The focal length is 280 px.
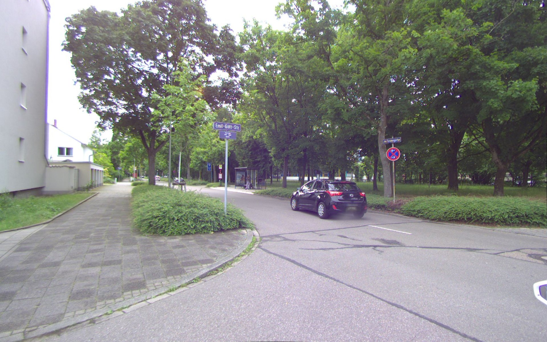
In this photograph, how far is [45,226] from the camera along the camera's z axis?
7.37 m

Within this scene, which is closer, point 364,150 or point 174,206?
point 174,206

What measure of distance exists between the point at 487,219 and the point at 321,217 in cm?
584

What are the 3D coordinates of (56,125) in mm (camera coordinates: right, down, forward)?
(-34787, -7270, 44608)

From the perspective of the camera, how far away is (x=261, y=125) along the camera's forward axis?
23.9 metres

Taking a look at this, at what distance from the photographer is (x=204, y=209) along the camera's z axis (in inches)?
313

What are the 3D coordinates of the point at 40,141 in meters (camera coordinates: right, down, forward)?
(-15.45, -2.00, 18.47)

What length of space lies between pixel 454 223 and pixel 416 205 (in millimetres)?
1830

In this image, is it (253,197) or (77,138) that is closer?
(253,197)

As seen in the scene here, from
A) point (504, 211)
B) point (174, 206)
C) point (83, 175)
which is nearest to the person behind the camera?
point (174, 206)

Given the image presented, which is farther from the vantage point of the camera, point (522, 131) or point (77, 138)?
point (77, 138)

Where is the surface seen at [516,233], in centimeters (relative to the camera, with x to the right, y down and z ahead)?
(691, 166, 803)

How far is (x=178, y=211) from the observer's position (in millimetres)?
7555

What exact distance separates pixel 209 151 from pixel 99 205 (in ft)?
94.8

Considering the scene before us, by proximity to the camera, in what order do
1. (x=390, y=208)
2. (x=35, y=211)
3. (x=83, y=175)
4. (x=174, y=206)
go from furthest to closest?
(x=83, y=175) > (x=390, y=208) > (x=35, y=211) > (x=174, y=206)

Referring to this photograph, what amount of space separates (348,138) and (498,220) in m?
12.6

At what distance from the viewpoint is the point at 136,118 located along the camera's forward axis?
20.6 metres

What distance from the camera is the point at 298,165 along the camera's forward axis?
3603 cm

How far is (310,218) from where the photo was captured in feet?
32.4

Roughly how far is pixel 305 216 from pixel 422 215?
4.88 meters

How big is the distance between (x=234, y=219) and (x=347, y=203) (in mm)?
4165

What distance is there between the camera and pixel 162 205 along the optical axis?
7.67 metres

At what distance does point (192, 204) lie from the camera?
796cm
